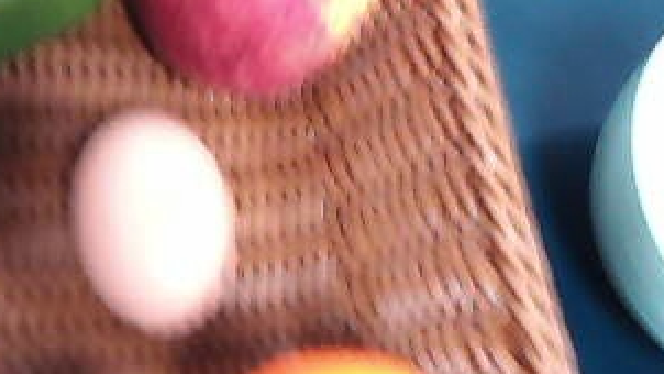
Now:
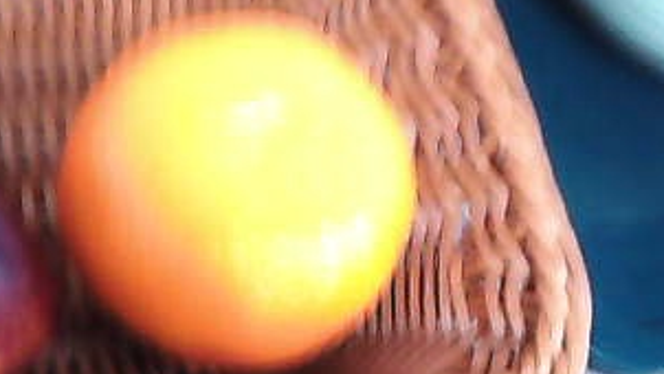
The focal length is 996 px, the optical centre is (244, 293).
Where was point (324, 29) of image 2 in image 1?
[407, 331]
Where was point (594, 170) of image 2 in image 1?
out of view
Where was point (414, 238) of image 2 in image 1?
out of view
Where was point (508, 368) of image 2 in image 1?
out of view
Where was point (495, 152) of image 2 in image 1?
out of view
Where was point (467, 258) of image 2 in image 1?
out of view
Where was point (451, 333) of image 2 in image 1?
out of view
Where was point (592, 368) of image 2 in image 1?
out of view
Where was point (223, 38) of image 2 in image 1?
out of view
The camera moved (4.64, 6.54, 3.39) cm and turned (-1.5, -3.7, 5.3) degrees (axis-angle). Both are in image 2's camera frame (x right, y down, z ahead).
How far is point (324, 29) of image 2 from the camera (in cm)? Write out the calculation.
In image 1: (407, 331)
Lens distortion: small
Corrected for the turn = (407, 331) rotated by (1.5, 3.7, -5.3) degrees = (475, 287)
Parallax in y = 287 - 29 = 258 px
Pixels from centre = 287 - 293 = -6 px
Depth = (focal length * move down - pixels from centre * move ahead) / parallax = (996 * 6.54 - (-6) * 3.39) / 258 = (6513.84 - (-20.34)) / 258 = 6534.18 / 258 = 25.3 cm
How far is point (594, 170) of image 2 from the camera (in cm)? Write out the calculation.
In image 1: out of view, so can't triangulate
Estimated depth ≈ 29.4 cm
